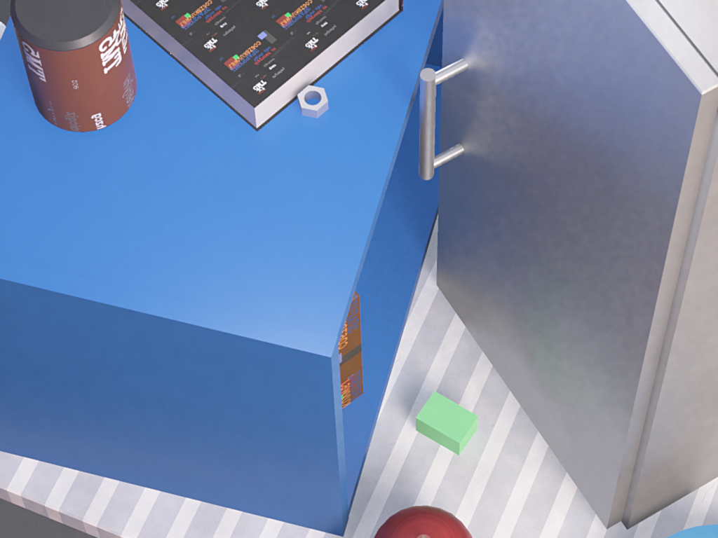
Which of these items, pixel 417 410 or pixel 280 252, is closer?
pixel 280 252

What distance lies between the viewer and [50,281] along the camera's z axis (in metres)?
1.48

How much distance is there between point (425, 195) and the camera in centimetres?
186.9

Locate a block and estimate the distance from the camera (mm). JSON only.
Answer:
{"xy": [446, 423], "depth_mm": 1758}

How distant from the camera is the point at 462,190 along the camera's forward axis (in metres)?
1.65

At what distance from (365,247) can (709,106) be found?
0.36 meters

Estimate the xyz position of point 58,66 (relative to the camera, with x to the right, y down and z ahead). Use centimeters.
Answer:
(-20.1, -13.5, 146.4)

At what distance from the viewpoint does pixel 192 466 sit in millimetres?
1694

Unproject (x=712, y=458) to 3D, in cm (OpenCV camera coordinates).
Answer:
(27.5, 14.8, 170.7)

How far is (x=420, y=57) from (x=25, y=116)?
284 mm

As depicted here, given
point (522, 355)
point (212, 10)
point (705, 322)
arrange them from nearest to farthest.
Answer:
point (705, 322)
point (212, 10)
point (522, 355)

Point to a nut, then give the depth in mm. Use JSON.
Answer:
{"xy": [313, 94], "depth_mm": 1547}

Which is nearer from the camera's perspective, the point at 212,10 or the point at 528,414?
the point at 212,10

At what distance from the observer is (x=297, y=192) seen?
1.51 m

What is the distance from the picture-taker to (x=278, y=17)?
1.55 m

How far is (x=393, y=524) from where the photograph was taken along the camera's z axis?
5.483ft

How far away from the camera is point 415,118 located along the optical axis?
190.6cm

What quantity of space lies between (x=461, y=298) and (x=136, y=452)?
0.30m

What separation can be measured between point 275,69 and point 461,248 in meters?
0.27
